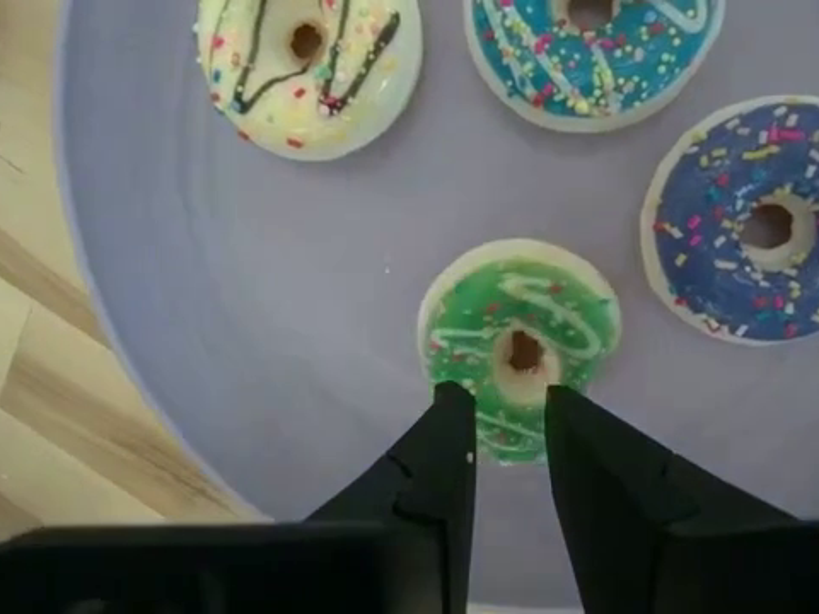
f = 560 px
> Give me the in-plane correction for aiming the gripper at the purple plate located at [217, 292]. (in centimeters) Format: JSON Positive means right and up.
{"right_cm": -7.1, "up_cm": 1.0}
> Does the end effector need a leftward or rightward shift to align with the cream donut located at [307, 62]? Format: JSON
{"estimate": "left"}
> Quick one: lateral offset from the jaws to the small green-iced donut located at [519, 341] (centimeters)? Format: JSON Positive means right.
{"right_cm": 0.2}
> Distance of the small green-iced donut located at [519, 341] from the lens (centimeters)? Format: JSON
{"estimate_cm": 11.9}
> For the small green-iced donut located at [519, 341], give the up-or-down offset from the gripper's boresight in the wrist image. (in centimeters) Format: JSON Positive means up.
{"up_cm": 0.7}
